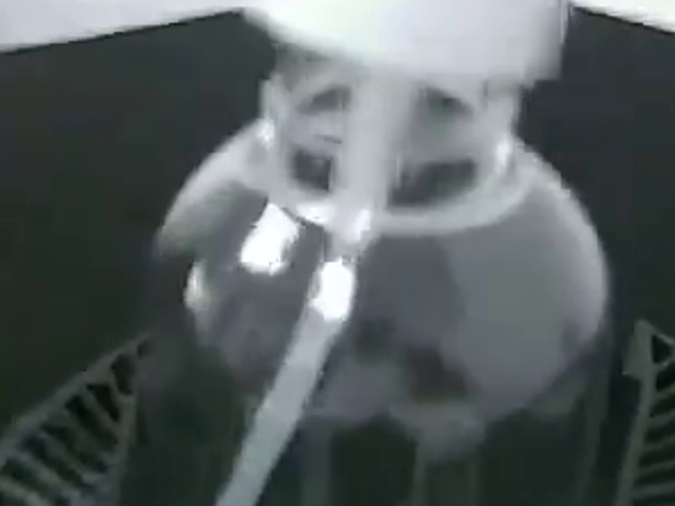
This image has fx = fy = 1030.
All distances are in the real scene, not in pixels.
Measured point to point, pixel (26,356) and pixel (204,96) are 15.9 cm apart.
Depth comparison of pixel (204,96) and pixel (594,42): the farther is pixel (594,42).
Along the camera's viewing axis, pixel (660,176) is 32.1 cm out.
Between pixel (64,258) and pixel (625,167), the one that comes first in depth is pixel (64,258).
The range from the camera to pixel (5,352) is 21.8 cm.
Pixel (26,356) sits 21.6 cm from the camera.
